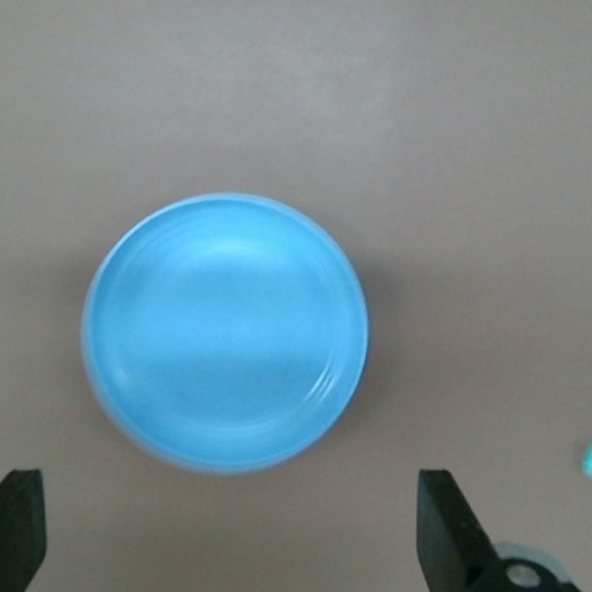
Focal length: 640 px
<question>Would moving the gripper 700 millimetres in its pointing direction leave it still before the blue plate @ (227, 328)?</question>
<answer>No.</answer>
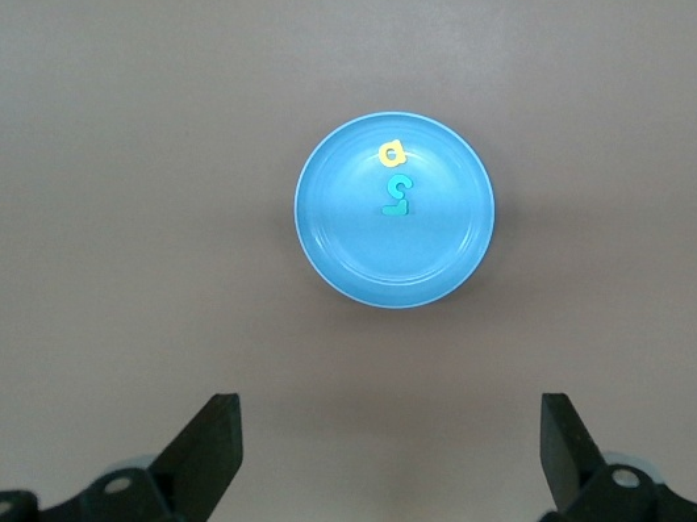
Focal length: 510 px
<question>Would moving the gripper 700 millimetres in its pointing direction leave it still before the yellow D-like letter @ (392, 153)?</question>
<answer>No.</answer>
